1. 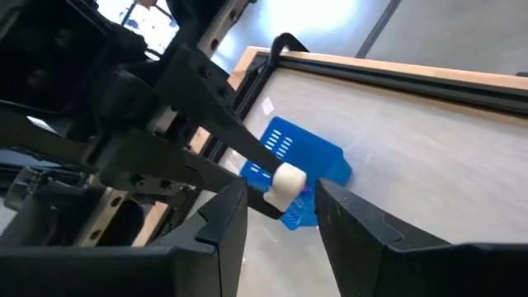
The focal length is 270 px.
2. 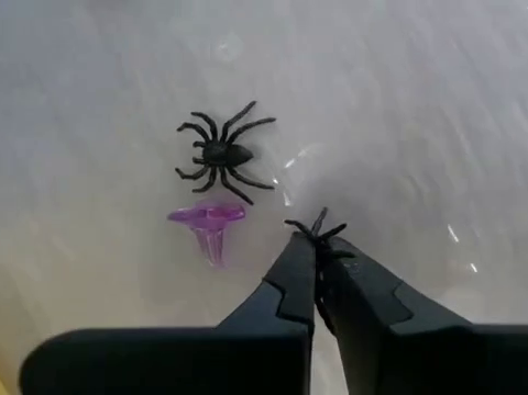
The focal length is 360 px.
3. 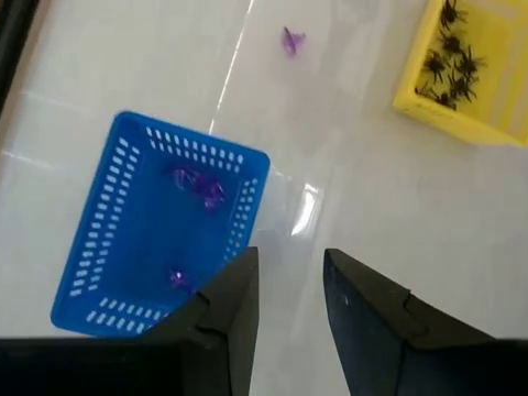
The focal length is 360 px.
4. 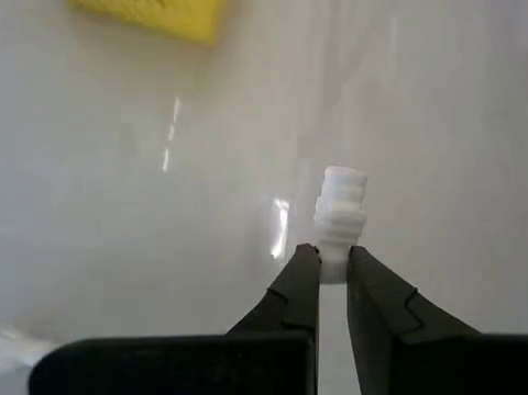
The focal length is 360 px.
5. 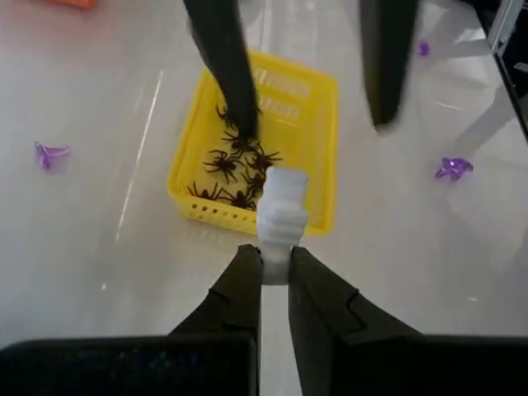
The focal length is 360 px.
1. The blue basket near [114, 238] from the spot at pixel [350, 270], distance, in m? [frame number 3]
0.242 m.
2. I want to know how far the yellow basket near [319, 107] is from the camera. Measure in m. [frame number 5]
0.317 m.
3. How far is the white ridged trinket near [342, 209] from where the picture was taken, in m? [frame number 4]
0.103 m.
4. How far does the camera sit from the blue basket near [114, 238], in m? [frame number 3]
0.285 m.
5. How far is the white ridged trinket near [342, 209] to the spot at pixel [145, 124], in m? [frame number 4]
0.142 m.
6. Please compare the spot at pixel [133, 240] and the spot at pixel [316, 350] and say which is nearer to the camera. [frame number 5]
The spot at pixel [316, 350].
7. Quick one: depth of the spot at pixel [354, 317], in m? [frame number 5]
0.066 m.
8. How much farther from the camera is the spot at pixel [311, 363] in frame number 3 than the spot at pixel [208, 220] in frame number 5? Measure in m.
0.043 m.
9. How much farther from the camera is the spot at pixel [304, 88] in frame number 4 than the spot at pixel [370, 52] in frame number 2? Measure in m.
0.125 m.
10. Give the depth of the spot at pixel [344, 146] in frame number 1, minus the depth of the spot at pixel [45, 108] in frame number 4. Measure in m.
0.178 m.
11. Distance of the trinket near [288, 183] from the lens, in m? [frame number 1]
0.111 m.
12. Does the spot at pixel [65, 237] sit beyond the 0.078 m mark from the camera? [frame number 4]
Yes.
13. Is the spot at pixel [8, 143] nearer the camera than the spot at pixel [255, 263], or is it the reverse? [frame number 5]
The spot at pixel [255, 263].
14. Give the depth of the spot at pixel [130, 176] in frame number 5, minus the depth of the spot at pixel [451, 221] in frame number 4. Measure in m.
0.059 m.
